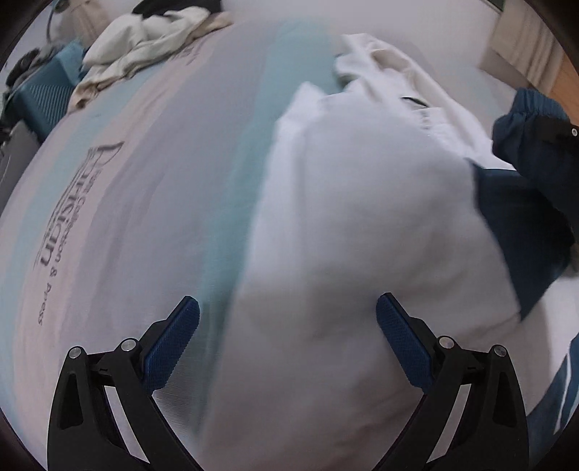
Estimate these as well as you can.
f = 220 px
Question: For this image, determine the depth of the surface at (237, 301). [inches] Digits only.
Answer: 5.2

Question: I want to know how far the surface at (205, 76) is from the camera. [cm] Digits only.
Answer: 31.5

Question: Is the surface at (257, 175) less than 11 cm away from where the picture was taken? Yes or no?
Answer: no

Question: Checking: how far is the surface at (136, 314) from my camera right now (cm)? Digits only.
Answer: 12.5

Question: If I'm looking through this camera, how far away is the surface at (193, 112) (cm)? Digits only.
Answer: 24.9

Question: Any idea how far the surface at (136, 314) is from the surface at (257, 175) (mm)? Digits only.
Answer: 146

